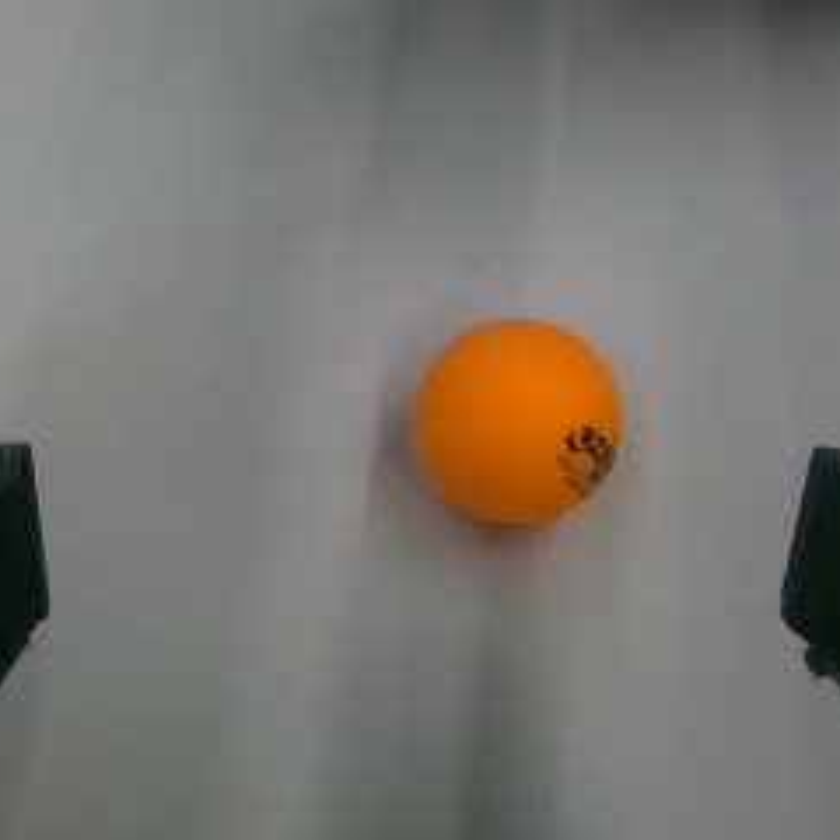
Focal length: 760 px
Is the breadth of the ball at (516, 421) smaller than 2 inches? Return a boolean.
true
